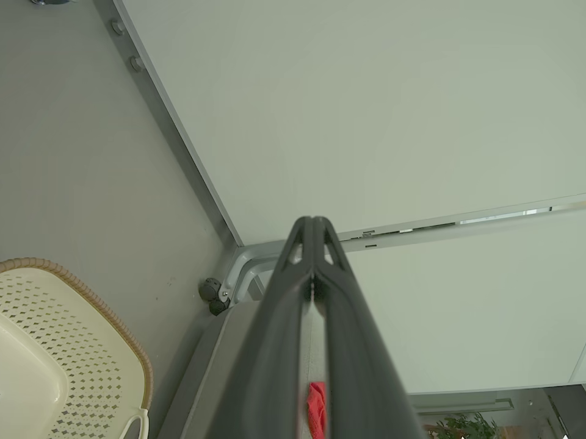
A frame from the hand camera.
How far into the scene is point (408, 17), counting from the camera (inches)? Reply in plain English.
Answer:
Seen from the camera, point (408, 17) lies at a depth of 22.1 in.
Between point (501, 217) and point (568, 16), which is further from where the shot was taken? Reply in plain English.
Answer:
Of point (568, 16) and point (501, 217), the camera is farther from point (501, 217).
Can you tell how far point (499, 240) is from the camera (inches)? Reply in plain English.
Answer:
Point (499, 240) has a depth from the camera of 33.4 in.
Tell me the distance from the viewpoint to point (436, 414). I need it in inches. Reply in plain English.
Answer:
From the viewpoint of this photo, point (436, 414) is 185.9 in away.
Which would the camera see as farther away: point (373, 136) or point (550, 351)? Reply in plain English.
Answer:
Between point (373, 136) and point (550, 351), the one lying at greater depth is point (550, 351).
